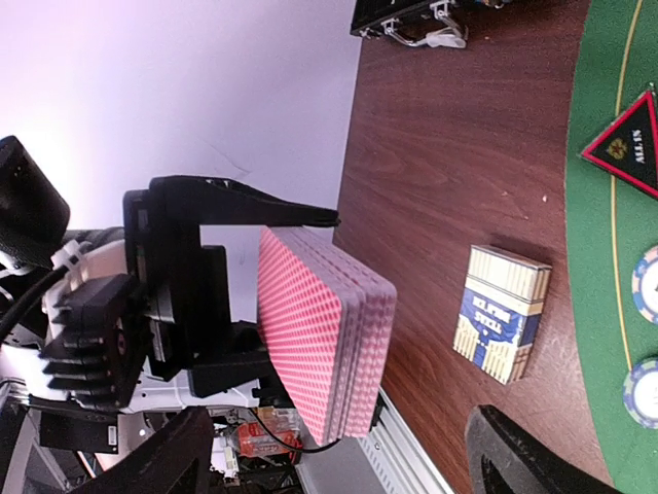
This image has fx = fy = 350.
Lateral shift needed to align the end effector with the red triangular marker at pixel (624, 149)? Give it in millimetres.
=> Right by 160 millimetres.
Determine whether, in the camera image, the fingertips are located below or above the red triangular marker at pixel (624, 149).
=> Below.
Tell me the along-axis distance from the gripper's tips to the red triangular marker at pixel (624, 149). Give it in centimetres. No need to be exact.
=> 9 centimetres.
